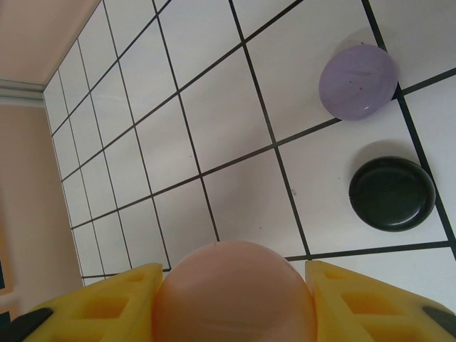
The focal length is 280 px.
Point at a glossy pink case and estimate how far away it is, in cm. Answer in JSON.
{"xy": [235, 291], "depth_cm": 7.7}
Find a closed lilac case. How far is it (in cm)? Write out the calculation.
Pixel: (358, 83)
Edge pixels: (339, 52), (375, 112)
Apparent size = √((375 − 339)² + (112 − 52)²) = 70 px
True size ≈ 4.7 cm
Depth = focal length × true size ÷ apparent size = 280 × 4.7 ÷ 70 = 18.8 cm
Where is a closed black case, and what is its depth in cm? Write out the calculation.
Pixel: (392, 192)
Edge pixels: (363, 165), (420, 222)
Apparent size = √((420 − 363)² + (222 − 165)²) = 81 px
True size ≈ 4.8 cm
Depth = focal length × true size ÷ apparent size = 280 × 4.8 ÷ 81 = 16.6 cm
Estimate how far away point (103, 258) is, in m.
0.489
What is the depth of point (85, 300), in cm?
7.0
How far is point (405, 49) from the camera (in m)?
0.180
